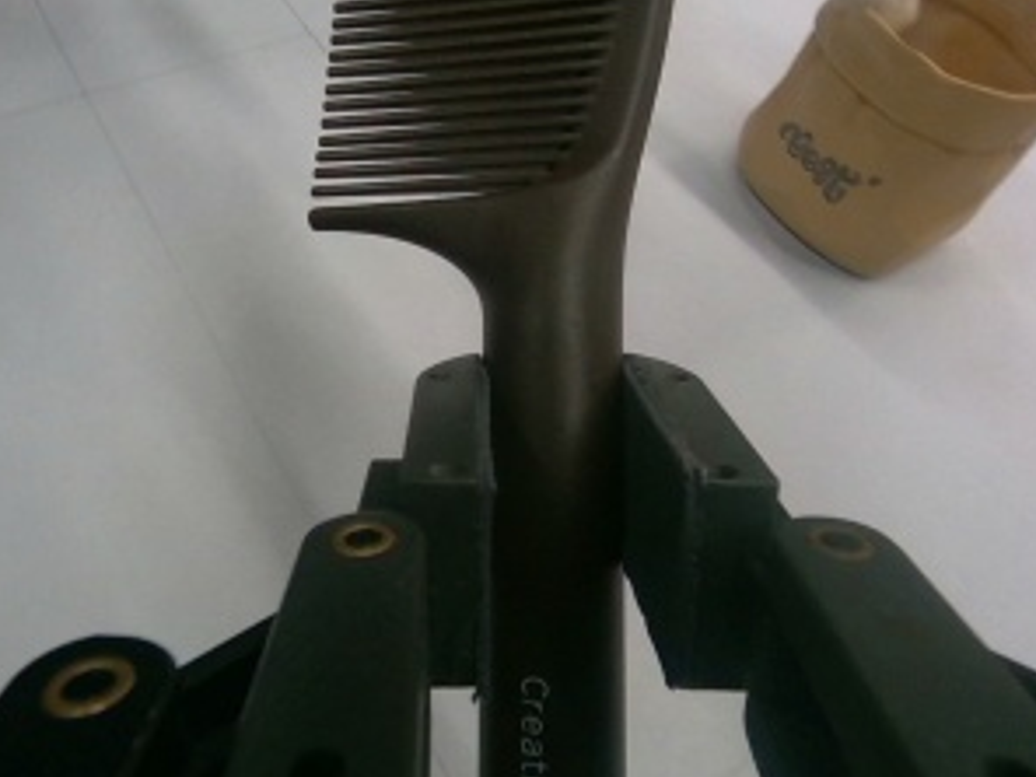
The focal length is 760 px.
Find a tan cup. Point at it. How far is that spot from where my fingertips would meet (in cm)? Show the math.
Where the fingertips would meet: pixel (541, 428), depth ≈ 11.2 cm
Tan cup: pixel (901, 117), depth ≈ 22.0 cm
Forward = object depth − fingertip depth = 22.0 − 11.2 = 10.8 cm
Right of the fingertips ≈ 11.3 cm
Down from the fingertips ≈ -8.4 cm
Distance = √(forward² + right² + down²) = √(10.8² + 11.3² + (-8.4)²) = 17.7 cm
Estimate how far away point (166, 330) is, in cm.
23.3
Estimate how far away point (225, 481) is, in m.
0.21
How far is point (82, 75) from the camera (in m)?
0.29
